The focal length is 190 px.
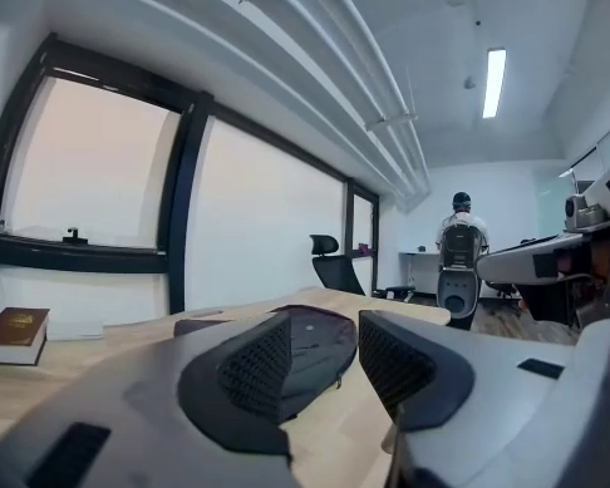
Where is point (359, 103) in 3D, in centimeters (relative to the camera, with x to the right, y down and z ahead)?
(35.8, -95.1, 104.2)

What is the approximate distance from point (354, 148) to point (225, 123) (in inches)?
43.57

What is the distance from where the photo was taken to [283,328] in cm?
10.5

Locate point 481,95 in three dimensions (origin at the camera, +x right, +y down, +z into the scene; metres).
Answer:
(2.320, -1.915, 1.420)

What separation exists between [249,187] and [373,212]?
80.25 inches

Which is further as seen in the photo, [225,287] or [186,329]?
[225,287]

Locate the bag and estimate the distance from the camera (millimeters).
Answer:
(310, 354), 404 millimeters

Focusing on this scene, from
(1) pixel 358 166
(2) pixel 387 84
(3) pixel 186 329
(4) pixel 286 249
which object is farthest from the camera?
(1) pixel 358 166

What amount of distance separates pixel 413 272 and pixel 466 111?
2745 millimetres

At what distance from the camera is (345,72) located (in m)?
0.788

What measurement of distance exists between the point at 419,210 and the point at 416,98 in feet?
6.158

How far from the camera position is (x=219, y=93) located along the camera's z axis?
2.576ft

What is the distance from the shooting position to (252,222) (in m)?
1.200

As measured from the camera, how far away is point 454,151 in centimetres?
259.6

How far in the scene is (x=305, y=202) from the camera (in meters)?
1.570

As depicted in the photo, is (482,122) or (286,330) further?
(482,122)

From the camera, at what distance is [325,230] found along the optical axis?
1806mm

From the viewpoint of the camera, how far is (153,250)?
2.476 ft
